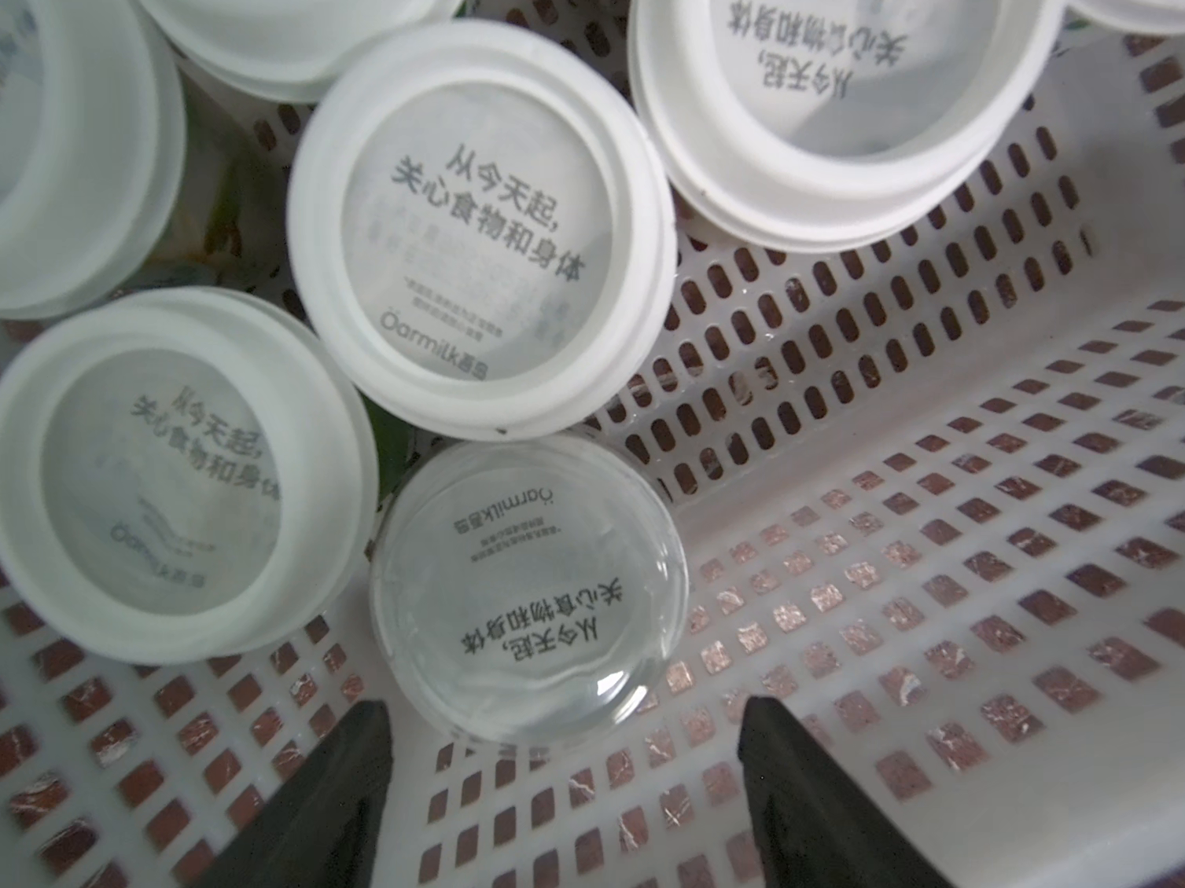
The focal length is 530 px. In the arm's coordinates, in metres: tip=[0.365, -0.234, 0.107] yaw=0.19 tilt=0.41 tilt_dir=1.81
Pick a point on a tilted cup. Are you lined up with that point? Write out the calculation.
Tilted cup: pixel (531, 588)
Spot straight below the gripper: (566, 646)
Offset right in the image: about -0.008 m
Offset up in the image: about 0.014 m
Image right, in the arm's axes = (cos(yaw), sin(yaw)) = (cos(0.19), sin(0.19)) = (0.982, 0.189)
Image up, in the arm's axes = (-sin(yaw), cos(yaw)) = (-0.189, 0.982)
Move = offset right * image right + offset up * image up = -0.008 * (0.982, 0.189) + 0.014 * (-0.189, 0.982) = (-0.011, 0.012) m
New position = tip + move = (0.365, -0.234) + (-0.011, 0.012) = (0.354, -0.222) m
Distance to move = sqrt((-0.011)^2 + 0.012^2) = 0.016 m
Lined up (within 0.02 m)? 0.016 < 0.02, so yes
